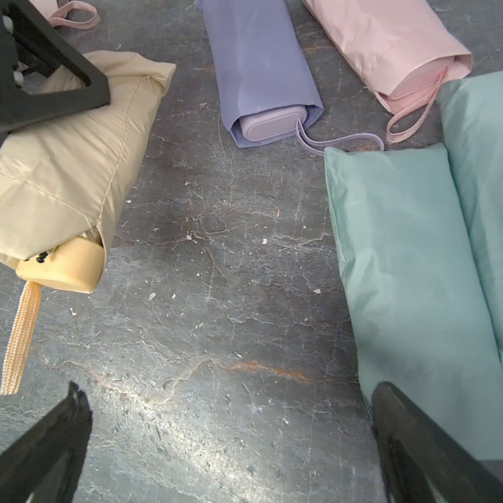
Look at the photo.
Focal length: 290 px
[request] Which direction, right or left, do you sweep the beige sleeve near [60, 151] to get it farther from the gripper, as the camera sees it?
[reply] Left.
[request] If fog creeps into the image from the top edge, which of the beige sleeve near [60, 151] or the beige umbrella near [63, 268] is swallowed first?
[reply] The beige sleeve.
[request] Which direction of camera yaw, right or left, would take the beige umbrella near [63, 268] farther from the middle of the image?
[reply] Right.
